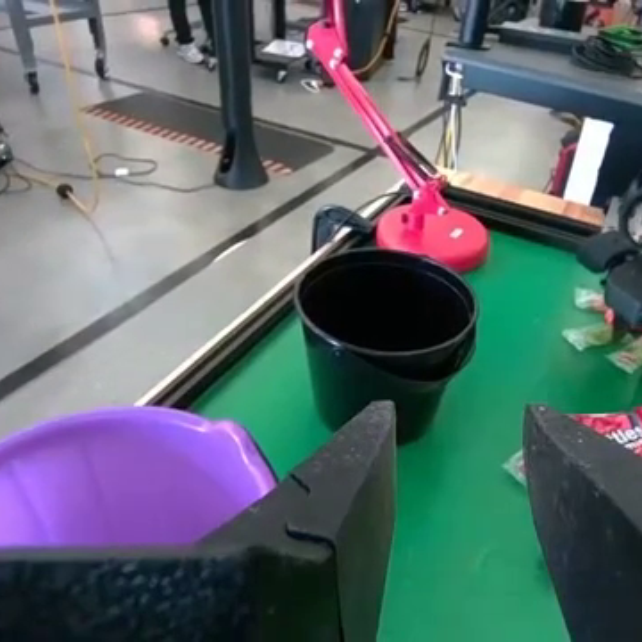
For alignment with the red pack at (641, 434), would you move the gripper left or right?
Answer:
Right.
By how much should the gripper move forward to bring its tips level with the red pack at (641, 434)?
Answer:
34.3 cm.
